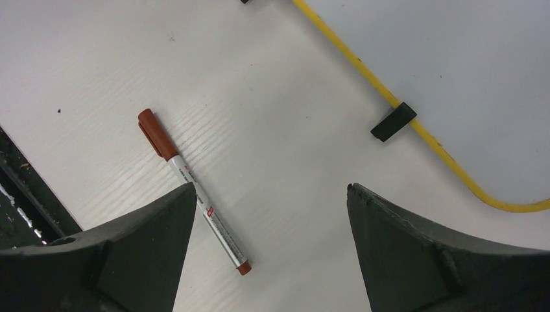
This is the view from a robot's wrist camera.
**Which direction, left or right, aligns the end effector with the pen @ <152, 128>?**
left

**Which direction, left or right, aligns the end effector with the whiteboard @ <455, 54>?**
right

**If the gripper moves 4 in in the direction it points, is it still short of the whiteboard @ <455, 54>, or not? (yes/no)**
no

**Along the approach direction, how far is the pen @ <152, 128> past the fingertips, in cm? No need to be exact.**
6

